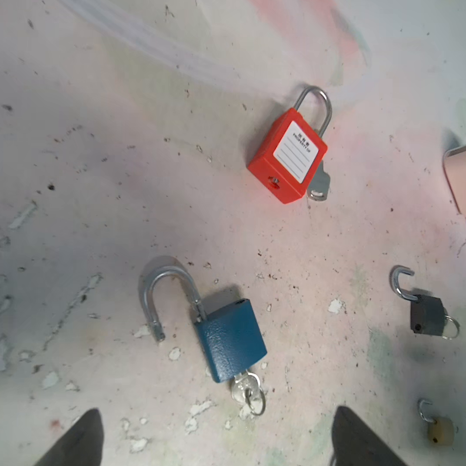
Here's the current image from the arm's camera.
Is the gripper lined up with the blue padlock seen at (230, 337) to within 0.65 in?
no
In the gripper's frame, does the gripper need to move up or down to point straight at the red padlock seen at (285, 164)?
up
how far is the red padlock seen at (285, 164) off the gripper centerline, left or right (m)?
0.049 m to the right
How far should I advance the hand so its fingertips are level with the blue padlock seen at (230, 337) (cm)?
7.3 cm
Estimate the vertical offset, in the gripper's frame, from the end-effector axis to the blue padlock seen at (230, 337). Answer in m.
0.033 m down
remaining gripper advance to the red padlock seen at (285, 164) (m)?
0.133 m
